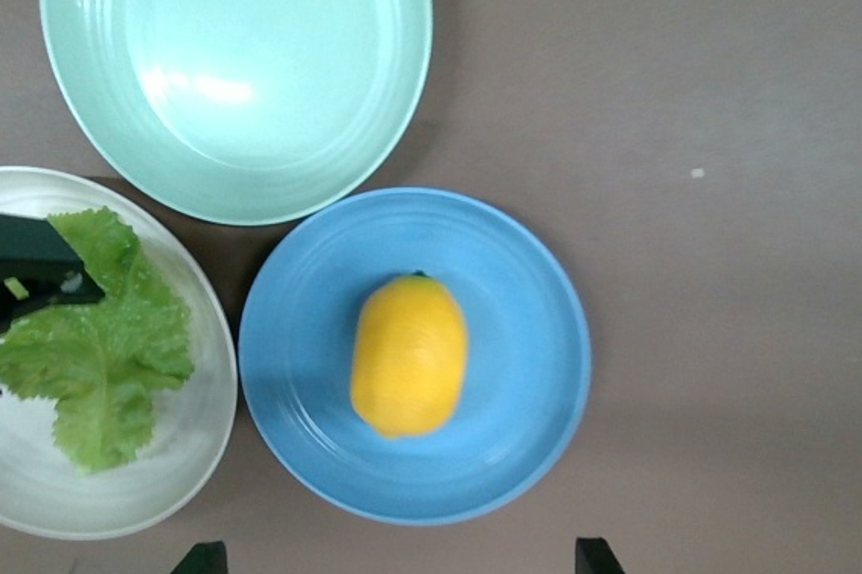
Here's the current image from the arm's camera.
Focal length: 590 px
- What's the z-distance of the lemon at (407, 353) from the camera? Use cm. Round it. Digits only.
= 29
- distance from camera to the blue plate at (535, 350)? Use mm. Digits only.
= 339
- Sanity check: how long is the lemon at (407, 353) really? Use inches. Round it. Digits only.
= 3
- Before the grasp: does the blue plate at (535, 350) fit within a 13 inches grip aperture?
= yes
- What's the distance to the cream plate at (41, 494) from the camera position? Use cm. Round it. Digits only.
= 37
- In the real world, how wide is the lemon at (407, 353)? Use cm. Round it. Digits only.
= 6
